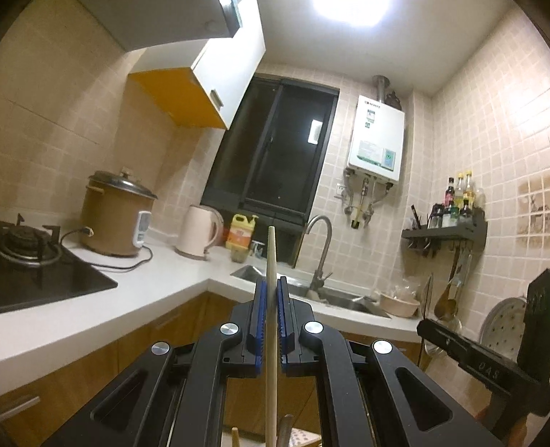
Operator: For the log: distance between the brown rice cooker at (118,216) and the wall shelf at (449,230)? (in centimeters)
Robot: 114.8 centimeters
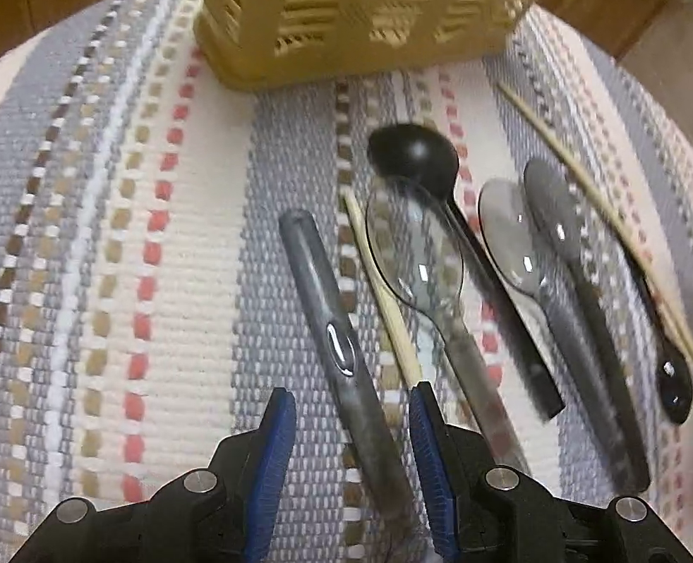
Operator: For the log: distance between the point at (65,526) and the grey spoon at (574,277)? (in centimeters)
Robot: 21.0 centimeters
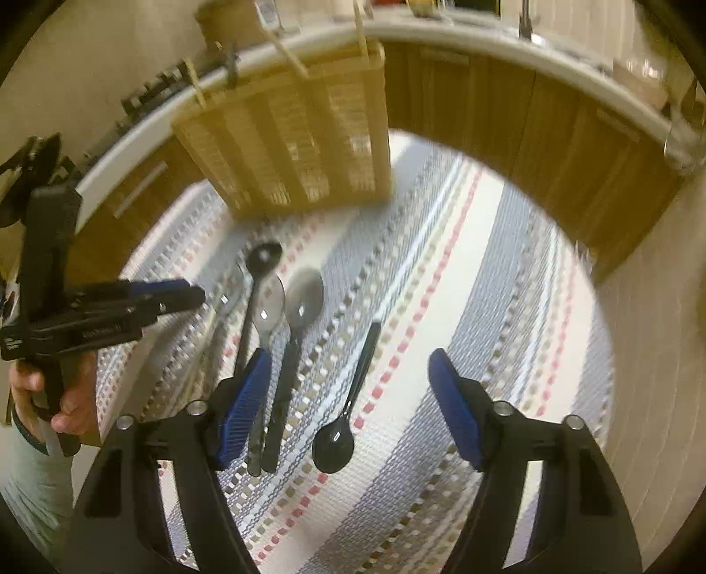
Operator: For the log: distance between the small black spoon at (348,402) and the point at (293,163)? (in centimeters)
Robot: 20.1 centimeters
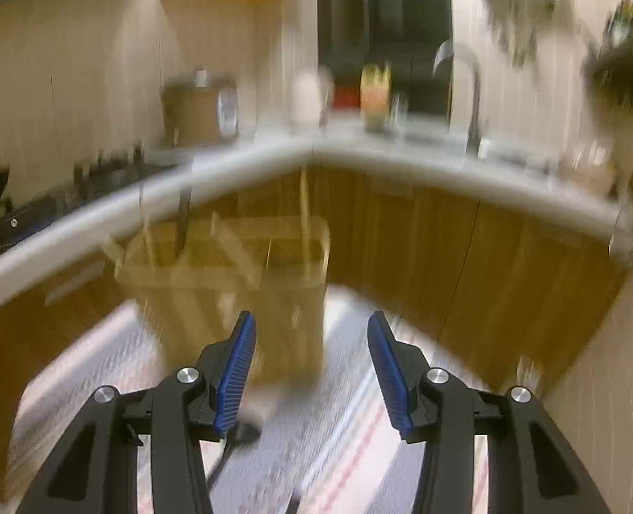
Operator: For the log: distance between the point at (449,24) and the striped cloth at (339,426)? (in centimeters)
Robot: 143.4 centimeters
